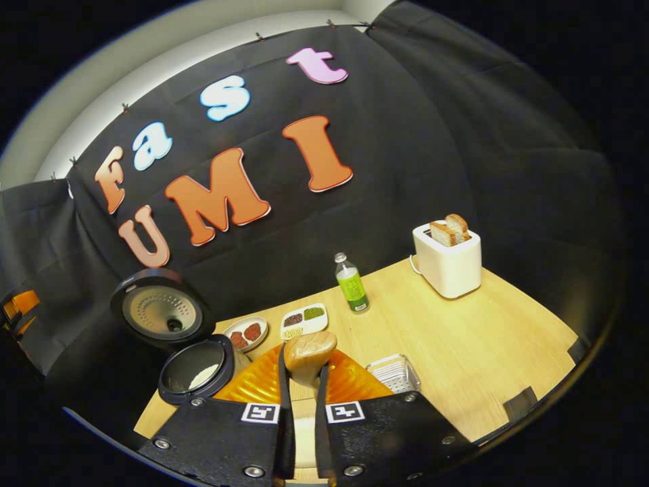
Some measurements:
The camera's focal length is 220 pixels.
**What's the distance to the open grey rice cooker located at (x=195, y=368) from the camera position?**
420 mm

**What's the distance to the spot at pixel (x=144, y=227) from the camera position?**
745 mm

**What's the distance to the light wooden spoon located at (x=308, y=353) from the camera position?**
103 mm

**What's the distance to the spot at pixel (x=261, y=211) from the camera position?**
773 mm

